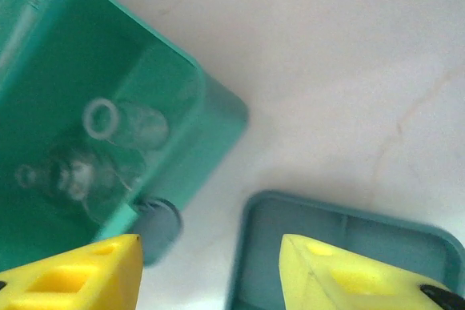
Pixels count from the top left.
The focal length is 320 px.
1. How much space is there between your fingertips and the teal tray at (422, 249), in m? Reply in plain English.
0.221 m in a straight line.
